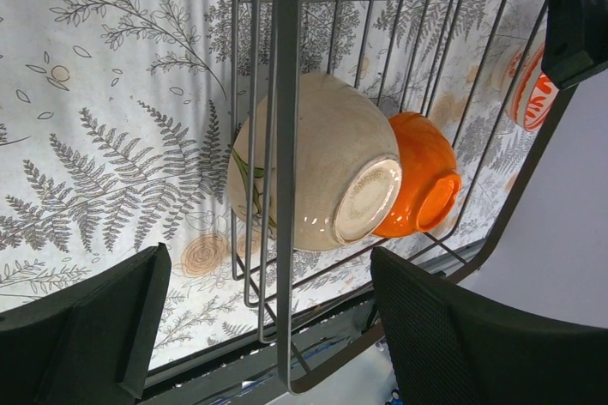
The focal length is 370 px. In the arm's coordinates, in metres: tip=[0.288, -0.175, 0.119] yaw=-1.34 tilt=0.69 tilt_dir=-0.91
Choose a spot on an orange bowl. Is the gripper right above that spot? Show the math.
Orange bowl: at (430, 179)
Going straight down, the gripper lands at: (160, 151)
Gap right in the picture ~ 0.175 m
Gap up in the picture ~ -0.044 m
Picture right, in the arm's axes = (cos(yaw), sin(yaw)) = (cos(-1.34), sin(-1.34)) = (0.229, -0.973)
Picture up, in the arm's axes = (-sin(yaw), cos(yaw)) = (0.973, 0.229)
Move = gap right * picture right + gap up * picture up = 0.175 * (0.229, -0.973) + (-0.044) * (0.973, 0.229) = (-0.003, -0.180) m
Target = tip + move = (0.288, -0.175) + (-0.003, -0.180) = (0.285, -0.355) m
Length of the move = sqrt((-0.003)**2 + (-0.180)**2) = 0.180 m
Lined up (within 0.02 m)? 0.180 >= 0.02, so no
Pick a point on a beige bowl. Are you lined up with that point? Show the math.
Beige bowl: at (347, 155)
Going straight down, the gripper lands at: (160, 151)
Gap right in the picture ~ 0.068 m
Gap up in the picture ~ 0.012 m
Picture right, in the arm's axes = (cos(yaw), sin(yaw)) = (cos(-1.34), sin(-1.34)) = (0.229, -0.973)
Picture up, in the arm's axes = (-sin(yaw), cos(yaw)) = (0.973, 0.229)
Move = gap right * picture right + gap up * picture up = 0.068 * (0.229, -0.973) + 0.012 * (0.973, 0.229) = (0.027, -0.063) m
Target = tip + move = (0.288, -0.175) + (0.027, -0.063) = (0.315, -0.238) m
Length of the move = sqrt(0.027**2 + (-0.063)**2) = 0.069 m
Lined up (within 0.02 m)? 0.069 >= 0.02, so no
